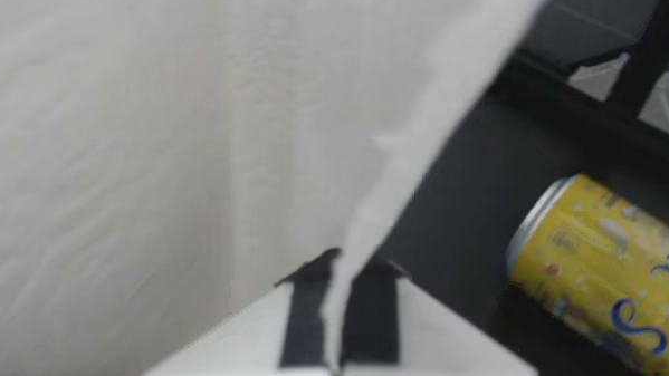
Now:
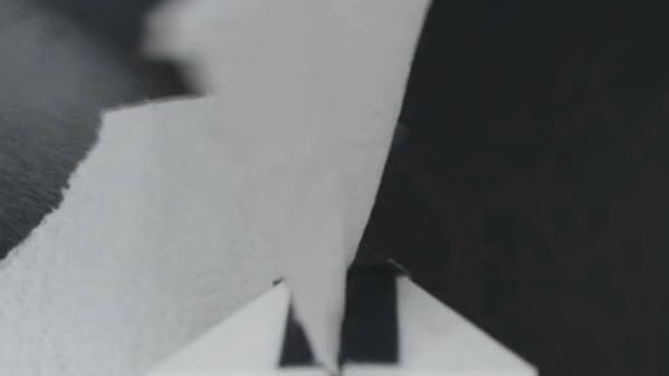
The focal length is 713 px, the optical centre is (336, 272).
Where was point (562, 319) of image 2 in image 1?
out of view
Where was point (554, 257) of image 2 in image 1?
out of view
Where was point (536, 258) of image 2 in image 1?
out of view
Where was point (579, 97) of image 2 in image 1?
out of view
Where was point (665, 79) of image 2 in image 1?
out of view
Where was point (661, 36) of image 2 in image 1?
out of view
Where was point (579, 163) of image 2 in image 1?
out of view
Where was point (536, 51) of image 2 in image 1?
out of view
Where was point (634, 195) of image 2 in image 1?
out of view
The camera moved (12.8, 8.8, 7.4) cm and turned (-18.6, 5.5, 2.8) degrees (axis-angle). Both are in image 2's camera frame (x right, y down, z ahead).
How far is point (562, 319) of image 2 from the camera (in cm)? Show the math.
Match in image 1: out of view, so can't triangulate
Depth ≈ 24.3 cm
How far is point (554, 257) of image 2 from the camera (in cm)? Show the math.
Match in image 1: out of view, so can't triangulate
Depth ≈ 25.2 cm
